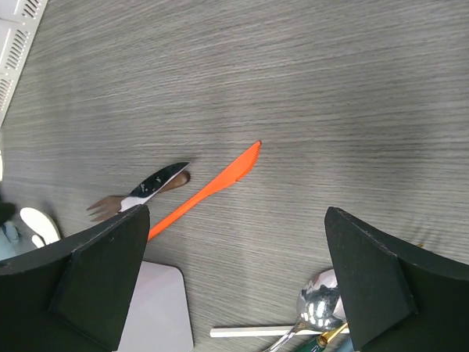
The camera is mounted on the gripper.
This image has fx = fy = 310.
Prompt: Check whether the brown fork sits less than 600 millimeters away from the jaw tips.
Response: yep

Prompt: Where's the silver utensil seen at (319, 306) relative to the claw, left or right? Tell me briefly.
Response: For the silver utensil seen at (319, 306), it's right.

